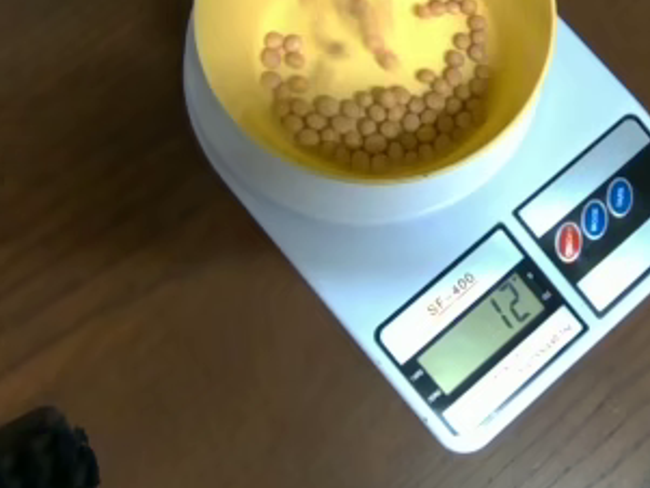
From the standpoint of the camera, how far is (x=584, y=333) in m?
0.270

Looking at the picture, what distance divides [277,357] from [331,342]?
0.89 inches

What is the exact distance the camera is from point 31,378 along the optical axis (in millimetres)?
302

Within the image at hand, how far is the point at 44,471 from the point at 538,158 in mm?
227

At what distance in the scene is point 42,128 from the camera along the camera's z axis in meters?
0.318

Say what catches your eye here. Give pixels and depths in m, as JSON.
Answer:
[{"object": "display", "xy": [497, 331], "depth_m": 0.271}]

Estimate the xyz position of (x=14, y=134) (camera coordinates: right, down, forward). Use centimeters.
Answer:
(-13.1, -4.7, 31.9)

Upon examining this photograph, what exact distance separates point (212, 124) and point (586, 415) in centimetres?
18.7

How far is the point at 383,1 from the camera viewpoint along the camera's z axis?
268 millimetres

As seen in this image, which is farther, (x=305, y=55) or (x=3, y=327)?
(x=3, y=327)

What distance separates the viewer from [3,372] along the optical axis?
30.3cm

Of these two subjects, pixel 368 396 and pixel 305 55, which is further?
pixel 368 396

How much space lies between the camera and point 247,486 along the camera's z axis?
0.288 m

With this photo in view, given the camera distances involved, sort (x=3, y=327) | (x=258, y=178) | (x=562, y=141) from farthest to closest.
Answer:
(x=3, y=327)
(x=562, y=141)
(x=258, y=178)

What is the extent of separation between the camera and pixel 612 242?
0.272m

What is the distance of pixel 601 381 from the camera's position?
0.281 meters

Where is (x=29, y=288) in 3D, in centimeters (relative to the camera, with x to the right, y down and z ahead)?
(-11.9, 1.7, 30.8)

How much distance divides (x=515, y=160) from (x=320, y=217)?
82 millimetres
